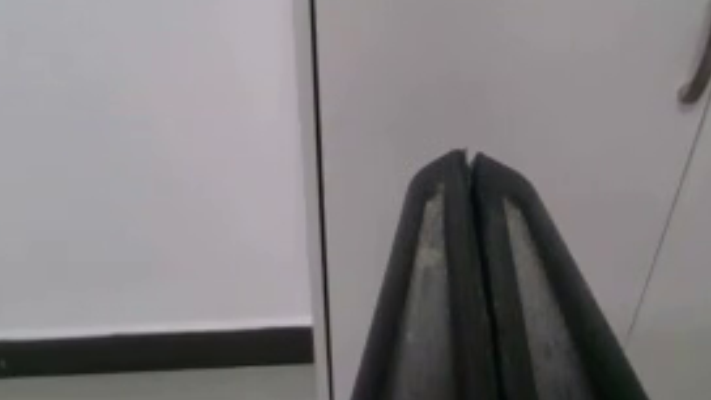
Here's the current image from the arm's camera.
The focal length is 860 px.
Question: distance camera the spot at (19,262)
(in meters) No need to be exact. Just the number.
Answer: 1.01

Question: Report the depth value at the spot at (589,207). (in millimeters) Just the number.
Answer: 597

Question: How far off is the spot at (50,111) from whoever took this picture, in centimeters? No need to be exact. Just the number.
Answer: 87

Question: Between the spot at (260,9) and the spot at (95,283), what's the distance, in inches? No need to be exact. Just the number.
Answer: 17

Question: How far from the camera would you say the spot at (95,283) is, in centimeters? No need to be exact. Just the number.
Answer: 104

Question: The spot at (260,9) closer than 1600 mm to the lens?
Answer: yep

